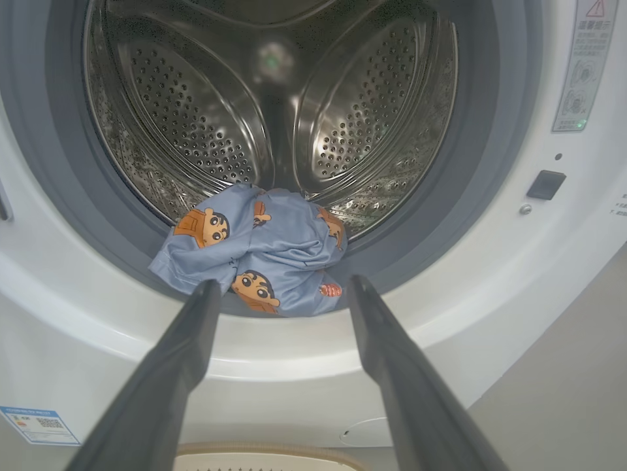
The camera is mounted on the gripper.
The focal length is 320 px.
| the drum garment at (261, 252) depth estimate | 26.3cm |
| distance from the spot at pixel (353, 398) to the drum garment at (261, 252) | 23.3cm |
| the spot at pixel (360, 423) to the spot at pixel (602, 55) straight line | 44.2cm |
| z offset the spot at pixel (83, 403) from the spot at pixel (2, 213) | 11.9cm |
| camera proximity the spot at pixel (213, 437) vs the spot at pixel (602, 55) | the spot at pixel (602, 55) |
